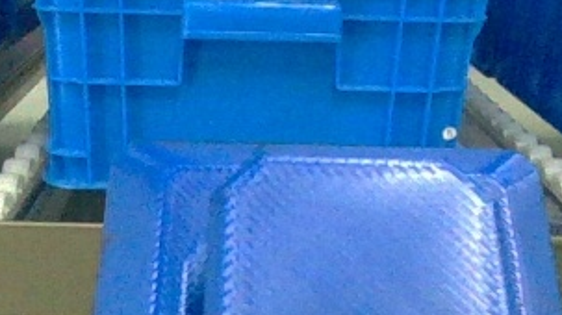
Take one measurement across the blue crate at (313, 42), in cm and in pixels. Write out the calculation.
Physical size ≈ 28.7 cm
Edge pixels: (49, 63), (478, 30)
Apparent size = sqrt((478 - 49)^2 + (63 - 30)^2) = 430 px
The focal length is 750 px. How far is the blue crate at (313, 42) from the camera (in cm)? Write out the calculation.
Distance = focal length * physical size / apparent size = 750 * 28.7 / 430 = 50.1 cm
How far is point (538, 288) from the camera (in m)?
0.066
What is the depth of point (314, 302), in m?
0.061
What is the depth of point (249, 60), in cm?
49.8
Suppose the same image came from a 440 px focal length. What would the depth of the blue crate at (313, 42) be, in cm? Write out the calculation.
Distance = focal length * physical size / apparent size = 440 * 28.7 / 430 = 29.4 cm
